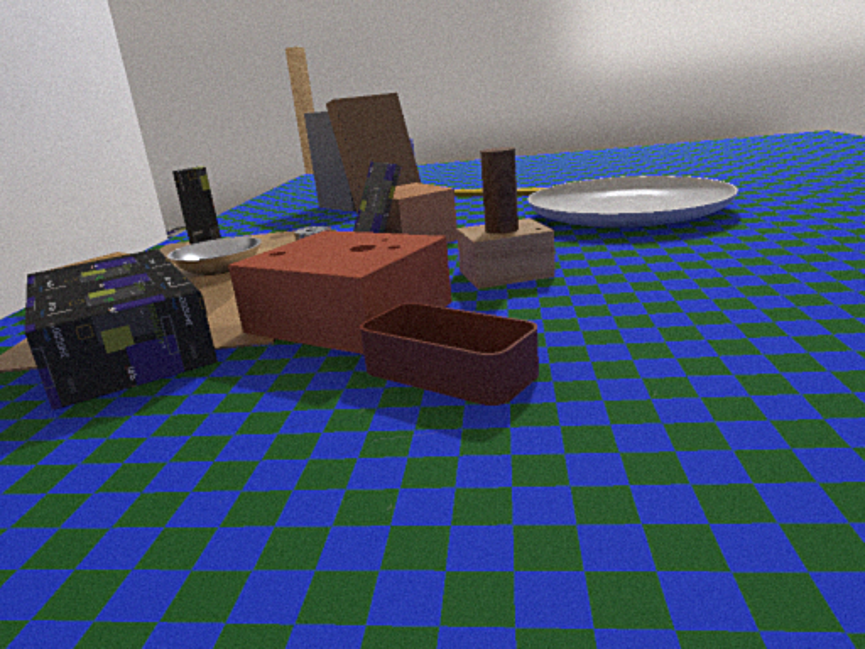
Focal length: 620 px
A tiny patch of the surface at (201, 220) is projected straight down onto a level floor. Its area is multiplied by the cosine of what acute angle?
90°
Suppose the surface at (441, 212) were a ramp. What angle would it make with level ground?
90°
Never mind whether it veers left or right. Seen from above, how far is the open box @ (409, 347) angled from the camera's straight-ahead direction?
51°
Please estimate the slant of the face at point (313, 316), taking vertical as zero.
0°
